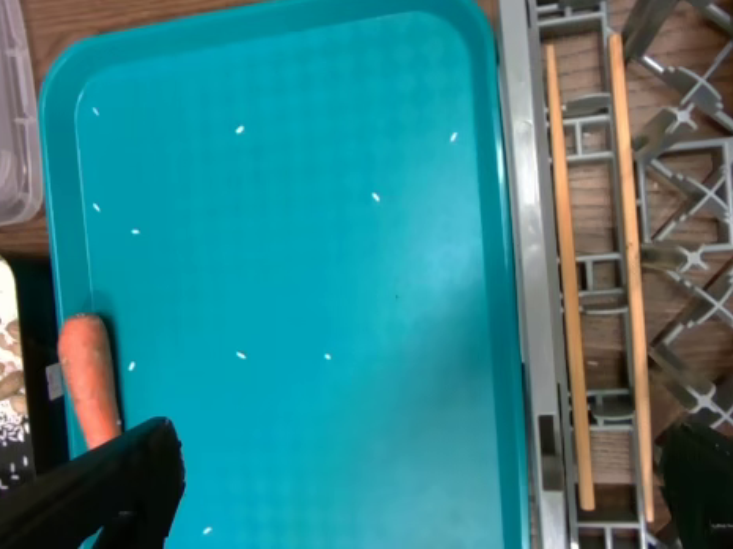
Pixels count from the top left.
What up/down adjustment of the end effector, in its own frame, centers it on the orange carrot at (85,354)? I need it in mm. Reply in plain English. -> The gripper's vertical error to the orange carrot at (85,354), expressed in its own frame, is 116mm down.
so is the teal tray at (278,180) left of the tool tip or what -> Yep.
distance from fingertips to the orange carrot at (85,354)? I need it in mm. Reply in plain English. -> Straight-line range from the fingertips to the orange carrot at (85,354): 315mm.
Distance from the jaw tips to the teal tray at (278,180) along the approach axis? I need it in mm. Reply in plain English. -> The approach depth from the fingertips to the teal tray at (278,180) is about 235mm.
